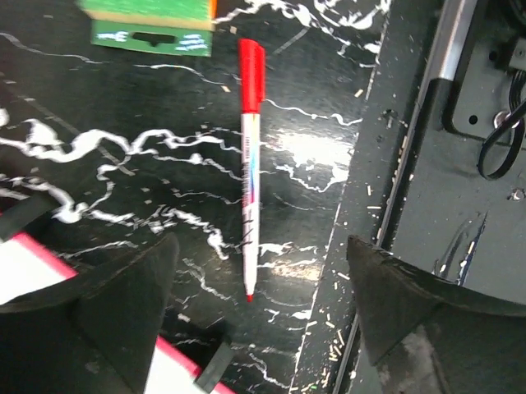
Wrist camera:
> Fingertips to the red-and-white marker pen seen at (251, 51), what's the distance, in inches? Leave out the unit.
4.6
